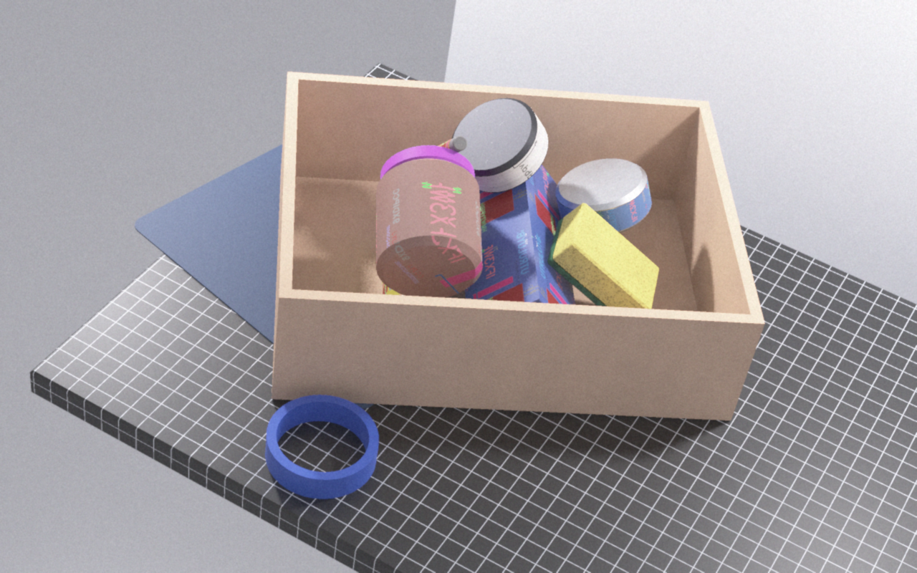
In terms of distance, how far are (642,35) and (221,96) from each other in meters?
1.283

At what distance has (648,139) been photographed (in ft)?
5.369

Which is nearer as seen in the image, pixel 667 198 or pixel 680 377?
pixel 680 377

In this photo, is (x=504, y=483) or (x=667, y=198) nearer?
(x=504, y=483)

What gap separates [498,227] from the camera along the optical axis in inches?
59.27

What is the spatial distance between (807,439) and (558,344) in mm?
248

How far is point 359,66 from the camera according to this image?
3.092 meters

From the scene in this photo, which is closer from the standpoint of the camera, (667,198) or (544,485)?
(544,485)

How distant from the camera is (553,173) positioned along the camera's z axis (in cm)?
166.1

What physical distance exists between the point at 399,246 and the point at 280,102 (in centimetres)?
163.0

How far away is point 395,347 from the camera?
1.402 meters

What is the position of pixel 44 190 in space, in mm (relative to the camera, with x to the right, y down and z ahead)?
(-669, -154, 2743)

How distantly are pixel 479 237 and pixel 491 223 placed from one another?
80 mm

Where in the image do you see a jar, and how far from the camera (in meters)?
[428,223], 1.404 meters

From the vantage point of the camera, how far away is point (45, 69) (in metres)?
2.972

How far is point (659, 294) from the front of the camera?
158.9 centimetres

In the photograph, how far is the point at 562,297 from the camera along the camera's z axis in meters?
1.476

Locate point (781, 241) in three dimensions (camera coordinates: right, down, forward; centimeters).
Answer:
(36.4, -5.1, 191.8)
